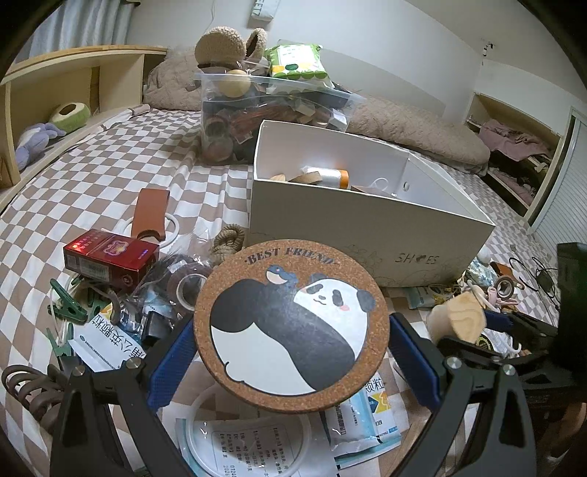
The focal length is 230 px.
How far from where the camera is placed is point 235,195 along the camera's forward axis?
357 mm

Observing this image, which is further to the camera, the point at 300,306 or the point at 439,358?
the point at 300,306

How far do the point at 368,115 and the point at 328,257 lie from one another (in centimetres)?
100.5

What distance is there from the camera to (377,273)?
0.774 ft

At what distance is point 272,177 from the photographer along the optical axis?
0.40 metres

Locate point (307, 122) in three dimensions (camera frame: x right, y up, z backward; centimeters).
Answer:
(3.7, 28.6, -43.8)

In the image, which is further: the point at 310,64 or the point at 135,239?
the point at 310,64

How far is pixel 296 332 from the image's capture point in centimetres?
9.7

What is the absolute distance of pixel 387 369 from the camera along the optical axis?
0.18m

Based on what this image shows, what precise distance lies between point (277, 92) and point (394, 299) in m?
0.42

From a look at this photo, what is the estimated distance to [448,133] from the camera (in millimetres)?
921

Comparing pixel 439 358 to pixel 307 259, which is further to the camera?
pixel 307 259

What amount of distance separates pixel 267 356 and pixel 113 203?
1.106 feet

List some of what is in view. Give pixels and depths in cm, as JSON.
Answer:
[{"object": "round cork coaster", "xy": [291, 324], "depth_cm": 10.0}, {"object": "red box", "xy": [109, 257], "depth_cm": 14.5}, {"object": "white box", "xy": [367, 228], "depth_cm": 19.0}]

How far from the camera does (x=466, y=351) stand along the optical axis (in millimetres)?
106

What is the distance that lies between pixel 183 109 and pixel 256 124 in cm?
57.2

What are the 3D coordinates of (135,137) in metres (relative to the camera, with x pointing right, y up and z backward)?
(-0.431, 0.317, -0.453)

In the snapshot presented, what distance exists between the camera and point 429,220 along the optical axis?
0.19 metres
